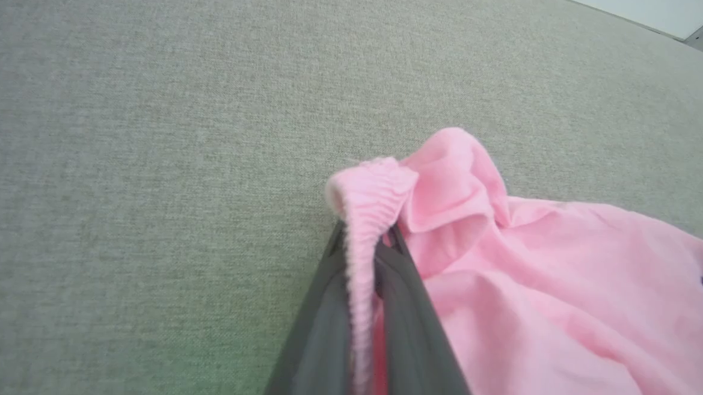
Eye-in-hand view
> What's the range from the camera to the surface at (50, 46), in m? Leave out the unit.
0.135
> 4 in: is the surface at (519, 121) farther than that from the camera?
yes
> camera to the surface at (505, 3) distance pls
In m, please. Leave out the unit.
0.252
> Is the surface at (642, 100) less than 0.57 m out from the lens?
yes
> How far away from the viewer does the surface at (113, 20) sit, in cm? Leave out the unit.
14.8
